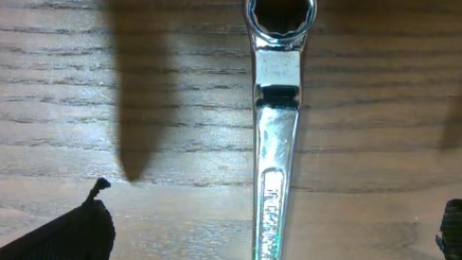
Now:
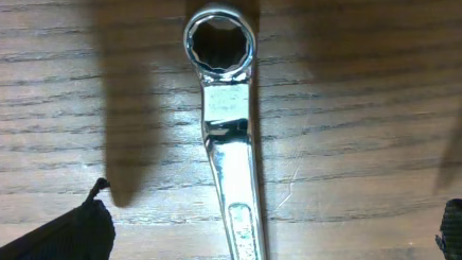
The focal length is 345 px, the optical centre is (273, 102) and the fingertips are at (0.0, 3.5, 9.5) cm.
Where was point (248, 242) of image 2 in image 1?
[274, 209]
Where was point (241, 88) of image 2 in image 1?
[293, 55]
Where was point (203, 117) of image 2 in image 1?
[255, 80]
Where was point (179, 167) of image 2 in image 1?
[211, 130]
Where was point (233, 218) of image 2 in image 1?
[264, 183]
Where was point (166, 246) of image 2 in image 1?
[184, 208]
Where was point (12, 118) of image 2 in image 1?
[47, 67]
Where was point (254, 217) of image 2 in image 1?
[284, 184]
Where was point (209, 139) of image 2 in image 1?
[258, 103]
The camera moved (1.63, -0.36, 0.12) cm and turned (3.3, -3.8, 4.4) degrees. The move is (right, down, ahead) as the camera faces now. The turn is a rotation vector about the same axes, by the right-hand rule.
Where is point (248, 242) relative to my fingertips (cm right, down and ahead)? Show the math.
Match in image 1: (274, 209)
Lens distortion: small
With the camera's turn undone = (274, 209) rotated by (-3.3, 3.8, -4.4) degrees = (306, 230)
Shift in x = 306 - 248 = 58 px
Pixels from centre = 306 - 273 = 33 px
Depth = (focal length * move right - pixels from centre * move ahead) / shift = (345 * 1.63 - 33 * 0.12) / 58 = (562.35 - 3.96) / 58 = 558.39 / 58 = 9.6 cm
Right of the camera = (x - centre x) * depth / focal length = (248 - 273) * 9.6 / 345 = -0.7 cm
Down from the camera = (y - centre y) * depth / focal length = (242 - 102) * 9.6 / 345 = 3.9 cm
From the fingertips = (right, down, depth) - fingertips = (-0.7, 3.9, 9.6) - (0.0, 3.5, 9.5) = (-0.7, 0.4, 0.1) cm
Between the fingers? yes
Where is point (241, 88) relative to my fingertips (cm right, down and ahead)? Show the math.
Match in image 1: (293, 55)
Lens distortion: small
With the camera's turn undone = (293, 55) rotated by (-3.3, 3.8, -4.4) degrees = (313, 73)
Shift in x = 313 - 241 = 72 px
Pixels from centre = 313 - 273 = 40 px
Depth = (focal length * move right - pixels from centre * move ahead) / shift = (345 * 1.63 - 40 * 0.12) / 72 = (562.35 - 4.8) / 72 = 557.55 / 72 = 7.7 cm
Right of the camera = (x - centre x) * depth / focal length = (241 - 273) * 7.7 / 345 = -0.7 cm
Down from the camera = (y - centre y) * depth / focal length = (88 - 102) * 7.7 / 345 = -0.3 cm
From the fingertips = (right, down, depth) - fingertips = (-0.7, -0.3, 7.7) - (0.0, 3.5, 9.5) = (-0.7, -3.8, -1.8) cm
Between the fingers? no
